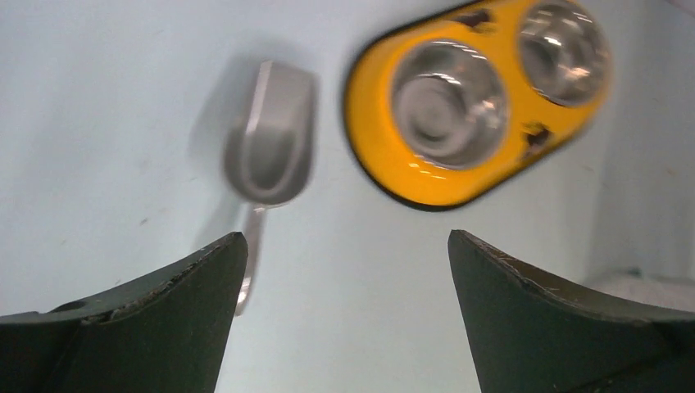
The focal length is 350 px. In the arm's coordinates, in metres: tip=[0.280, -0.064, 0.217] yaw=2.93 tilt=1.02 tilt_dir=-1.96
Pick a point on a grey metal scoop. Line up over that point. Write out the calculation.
Grey metal scoop: at (269, 153)
Where the gripper would land: (290, 241)
Offset right in the picture ≈ -0.023 m
Offset up in the picture ≈ 0.088 m
Picture right, in the arm's axes = (cos(yaw), sin(yaw)) = (cos(2.93), sin(2.93)) = (-0.978, 0.210)
Picture up, in the arm's axes = (-sin(yaw), cos(yaw)) = (-0.210, -0.978)
Move = offset right * picture right + offset up * picture up = -0.023 * (-0.978, 0.210) + 0.088 * (-0.210, -0.978) = (0.004, -0.091) m
Target = tip + move = (0.280, -0.064) + (0.004, -0.091) = (0.284, -0.155) m
Distance to move = sqrt(0.004^2 + (-0.091)^2) = 0.091 m
Lined up already (within 0.02 m)? 0.091 >= 0.02, so no
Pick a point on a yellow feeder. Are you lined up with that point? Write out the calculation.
Yellow feeder: at (476, 88)
Where the gripper would land: (290, 241)
Offset right in the picture ≈ 0.201 m
Offset up in the picture ≈ 0.169 m
Picture right, in the arm's axes = (cos(yaw), sin(yaw)) = (cos(2.93), sin(2.93)) = (-0.978, 0.210)
Picture up, in the arm's axes = (-sin(yaw), cos(yaw)) = (-0.210, -0.978)
Move = offset right * picture right + offset up * picture up = 0.201 * (-0.978, 0.210) + 0.169 * (-0.210, -0.978) = (-0.232, -0.123) m
Target = tip + move = (0.280, -0.064) + (-0.232, -0.123) = (0.048, -0.187) m
Distance to move = sqrt((-0.232)^2 + (-0.123)^2) = 0.263 m
Lined up (within 0.02 m)? 0.263 >= 0.02, so no
